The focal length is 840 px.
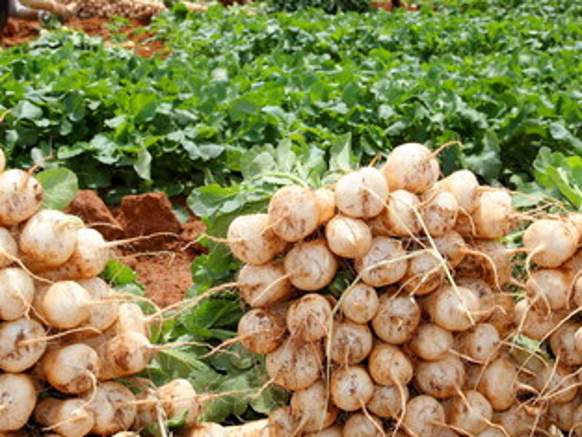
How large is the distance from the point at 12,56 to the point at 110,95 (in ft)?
7.12

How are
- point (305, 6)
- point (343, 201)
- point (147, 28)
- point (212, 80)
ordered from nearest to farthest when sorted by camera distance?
point (343, 201), point (212, 80), point (147, 28), point (305, 6)

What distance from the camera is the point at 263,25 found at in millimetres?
9845

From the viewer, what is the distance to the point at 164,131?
17.1 ft

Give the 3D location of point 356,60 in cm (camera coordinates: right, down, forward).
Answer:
(67, -162, 857)

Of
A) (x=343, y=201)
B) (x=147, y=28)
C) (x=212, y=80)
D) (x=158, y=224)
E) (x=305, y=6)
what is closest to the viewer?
(x=343, y=201)

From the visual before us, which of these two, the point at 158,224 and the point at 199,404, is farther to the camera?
the point at 158,224

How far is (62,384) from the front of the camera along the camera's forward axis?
2.33 m

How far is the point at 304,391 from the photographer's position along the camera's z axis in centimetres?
266

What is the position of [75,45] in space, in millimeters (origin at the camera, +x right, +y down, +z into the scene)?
(-2225, -1784, 8572)

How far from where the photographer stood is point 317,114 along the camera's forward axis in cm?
541

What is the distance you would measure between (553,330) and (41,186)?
1.70 meters

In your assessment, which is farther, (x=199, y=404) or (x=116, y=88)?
(x=116, y=88)

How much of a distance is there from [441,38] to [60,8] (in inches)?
174

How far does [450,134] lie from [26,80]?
2.97 metres

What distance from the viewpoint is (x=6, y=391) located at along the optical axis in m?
2.25

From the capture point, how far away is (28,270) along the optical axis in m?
2.38

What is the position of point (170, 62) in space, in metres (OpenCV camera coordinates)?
(-1.09, -1.41, 7.49)

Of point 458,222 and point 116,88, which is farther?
point 116,88

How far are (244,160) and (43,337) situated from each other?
115cm

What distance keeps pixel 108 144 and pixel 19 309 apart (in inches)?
114

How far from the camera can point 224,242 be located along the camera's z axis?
2.78m

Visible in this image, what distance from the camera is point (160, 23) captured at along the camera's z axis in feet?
37.0
